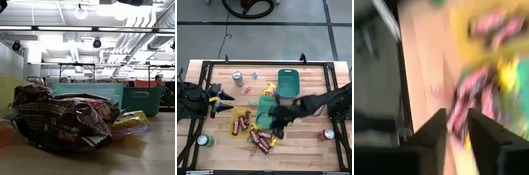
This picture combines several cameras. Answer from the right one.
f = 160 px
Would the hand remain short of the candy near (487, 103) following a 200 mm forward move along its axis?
No.
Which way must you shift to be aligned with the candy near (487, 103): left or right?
right
